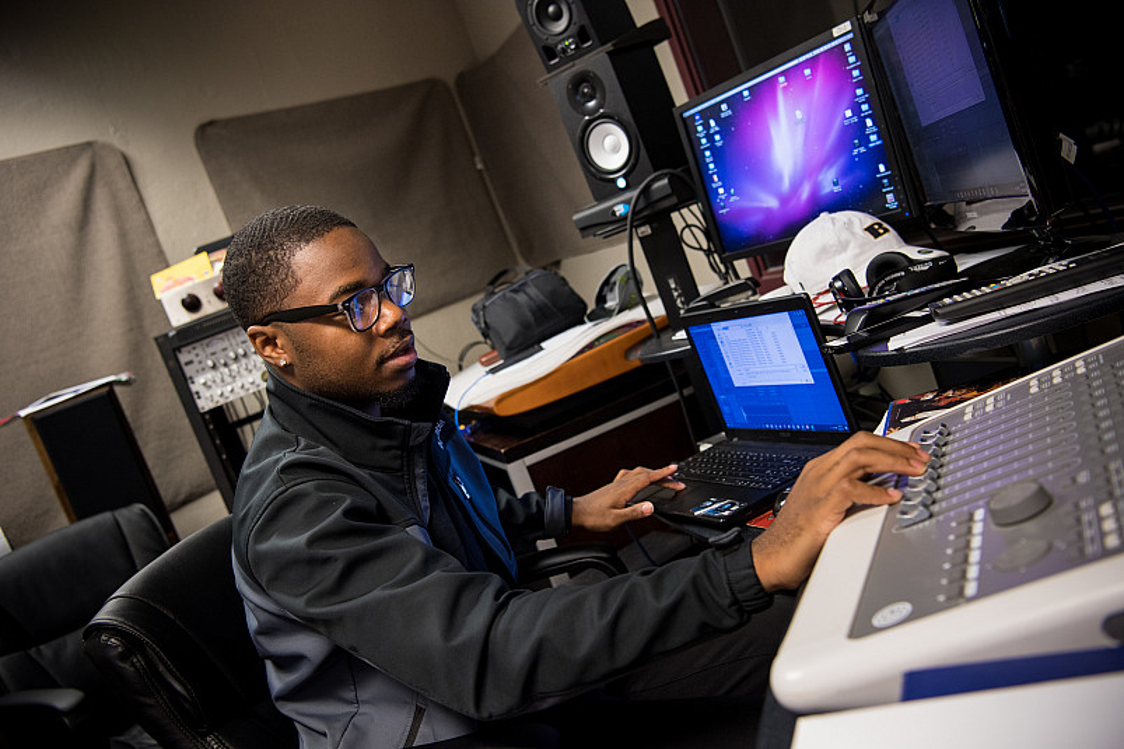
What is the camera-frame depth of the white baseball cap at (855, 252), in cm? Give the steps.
Edge pixels: (785, 284), (948, 253)
Physical span across the line of sight ≈ 30.1 cm
Span in the image = √((948 − 785)² + (284 − 253)²) = 166 px
Focal length ≈ 890 px
Depth = focal length × physical span ÷ span in the image = 890 × 30.1 ÷ 166 = 161.4 cm
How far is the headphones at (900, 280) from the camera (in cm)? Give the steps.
Edge pixels: (831, 293), (950, 255)
Physical span across the line of sight ≈ 19.5 cm
Span in the image = √((950 − 831)² + (293 − 255)²) = 125 px
Depth = focal length × physical span ÷ span in the image = 890 × 19.5 ÷ 125 = 138.8 cm
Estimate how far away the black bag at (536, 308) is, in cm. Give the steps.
Edge pixels: (478, 332), (568, 283)
Physical span across the line of sight ≈ 30.6 cm
Span in the image = √((568 − 478)² + (332 − 283)²) = 102 px
Depth = focal length × physical span ÷ span in the image = 890 × 30.6 ÷ 102 = 267.0 cm
